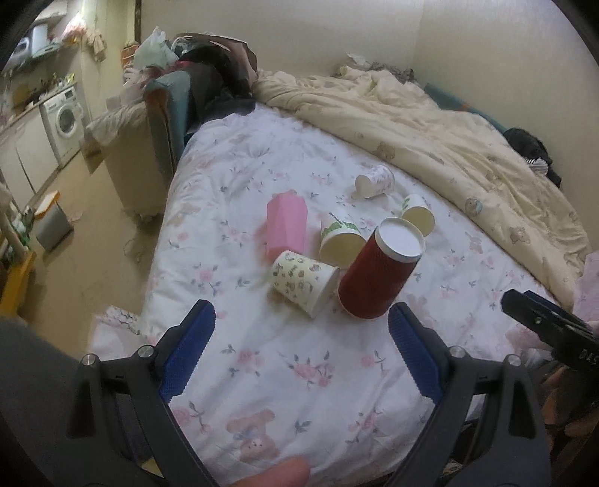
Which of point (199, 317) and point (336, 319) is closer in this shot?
point (199, 317)

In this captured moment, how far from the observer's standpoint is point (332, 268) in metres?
0.27

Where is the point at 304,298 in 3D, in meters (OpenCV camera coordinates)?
(0.004, 0.066, 0.260)

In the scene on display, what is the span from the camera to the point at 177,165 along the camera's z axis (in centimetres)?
49.3

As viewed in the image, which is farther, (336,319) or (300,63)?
(300,63)

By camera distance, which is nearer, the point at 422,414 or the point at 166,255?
the point at 422,414

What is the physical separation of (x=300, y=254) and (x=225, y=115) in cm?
63.0

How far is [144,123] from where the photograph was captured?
54.8cm

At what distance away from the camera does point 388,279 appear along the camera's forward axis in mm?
237

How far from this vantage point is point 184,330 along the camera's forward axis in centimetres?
8.1

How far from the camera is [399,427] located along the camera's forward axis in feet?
0.60

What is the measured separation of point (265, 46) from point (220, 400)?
5.636 ft

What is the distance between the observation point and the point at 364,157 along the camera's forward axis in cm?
61.1

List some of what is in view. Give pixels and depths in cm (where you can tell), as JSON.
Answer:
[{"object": "washing machine", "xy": [64, 120]}, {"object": "cream quilt", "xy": [431, 123], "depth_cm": 79.3}, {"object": "white floral sheet", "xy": [262, 375], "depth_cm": 22.3}]

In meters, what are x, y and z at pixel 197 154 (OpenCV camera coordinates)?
(-0.247, -0.204, 0.482)

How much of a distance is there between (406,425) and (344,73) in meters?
1.56

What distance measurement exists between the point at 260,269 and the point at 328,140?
0.50 metres

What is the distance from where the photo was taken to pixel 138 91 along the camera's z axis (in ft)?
1.82
